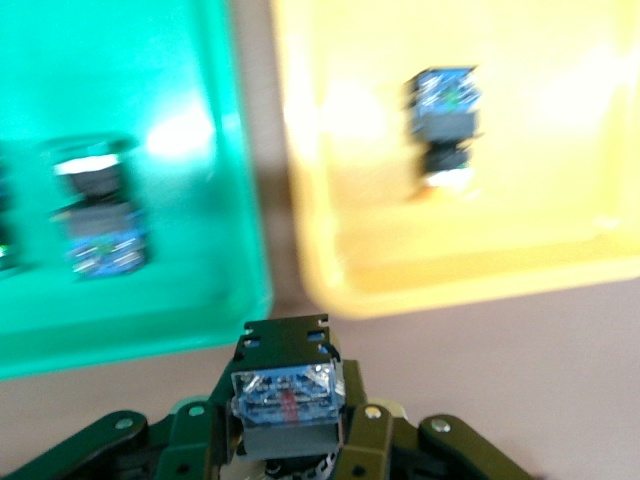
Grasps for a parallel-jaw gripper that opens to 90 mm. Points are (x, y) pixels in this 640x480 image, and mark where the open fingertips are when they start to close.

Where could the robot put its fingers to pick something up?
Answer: [[385, 143], [484, 135]]

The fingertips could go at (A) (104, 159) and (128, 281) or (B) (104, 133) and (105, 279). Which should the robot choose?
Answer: B

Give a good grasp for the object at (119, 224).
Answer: [[90, 134], [121, 279]]

